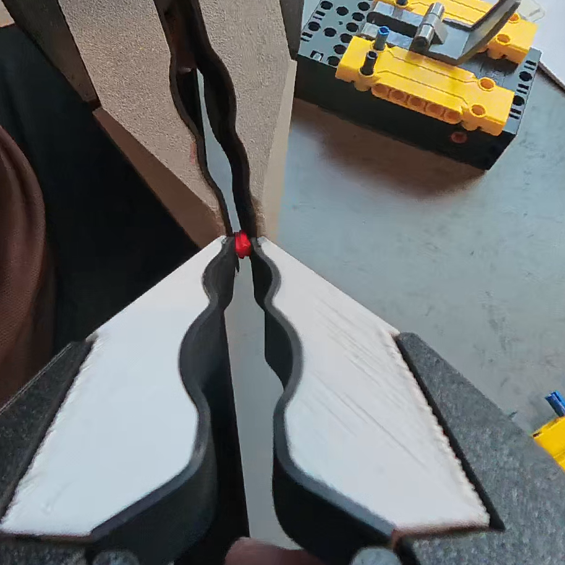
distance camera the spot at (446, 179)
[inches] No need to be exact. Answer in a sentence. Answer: The spot at (446, 179) is at a depth of 9in.
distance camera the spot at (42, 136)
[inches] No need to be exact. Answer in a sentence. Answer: The spot at (42, 136) is at a depth of 13in.
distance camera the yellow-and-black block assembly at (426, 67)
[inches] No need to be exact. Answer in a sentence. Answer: The yellow-and-black block assembly at (426, 67) is at a depth of 9in.
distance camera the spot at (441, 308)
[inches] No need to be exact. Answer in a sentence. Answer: The spot at (441, 308) is at a depth of 8in.
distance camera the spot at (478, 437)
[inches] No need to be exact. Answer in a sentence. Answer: The spot at (478, 437) is at a depth of 3in.
